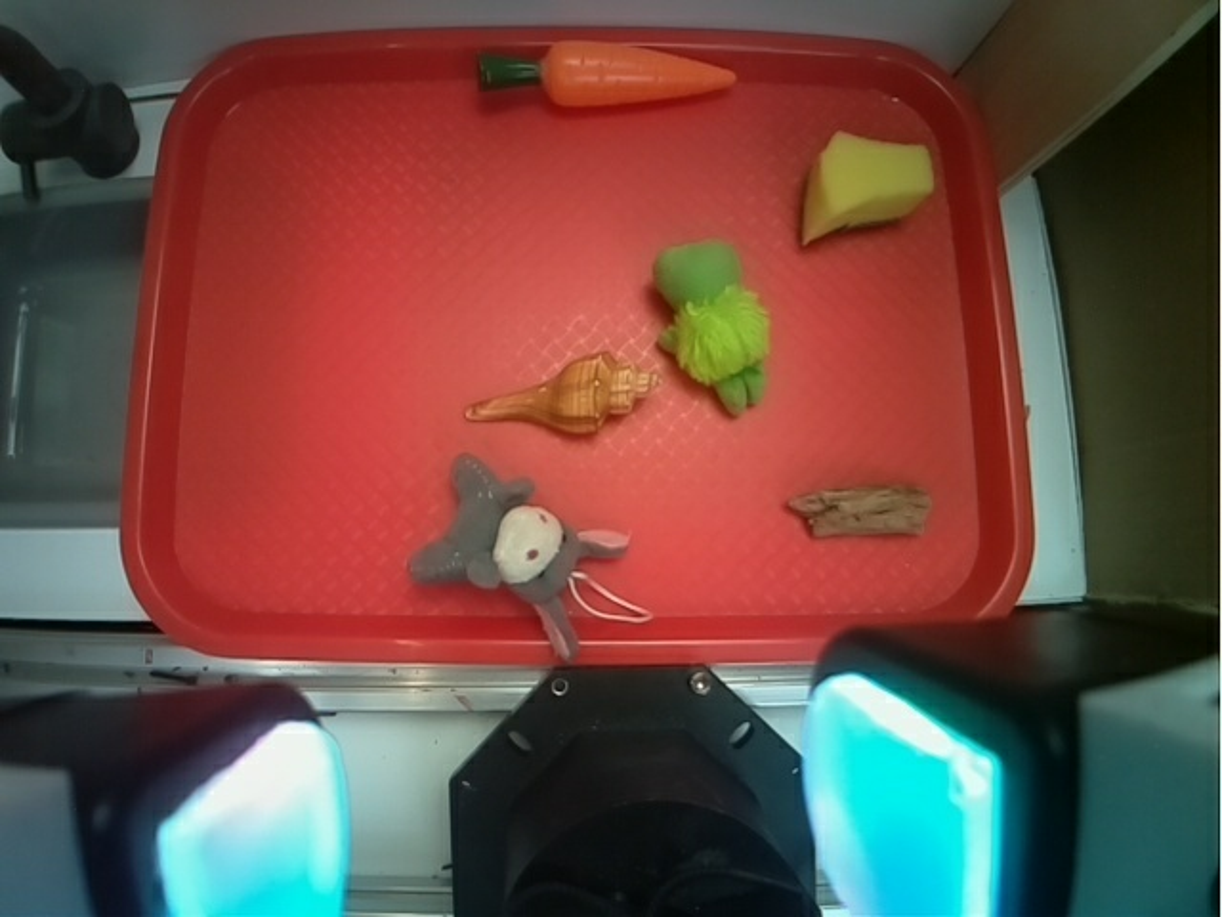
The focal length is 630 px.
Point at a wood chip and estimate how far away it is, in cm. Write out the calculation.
Location: (863, 509)
Opposite edges: (795, 513), (929, 510)
Size in pixels = sqrt((929 - 795)**2 + (513 - 510)**2) = 134 px
True size ~ 6.1 cm
Depth = focal length * true size / size in pixels = 630 * 6.1 / 134 = 28.7 cm
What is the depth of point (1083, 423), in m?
0.30
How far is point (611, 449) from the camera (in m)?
0.29
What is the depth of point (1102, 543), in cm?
28.6
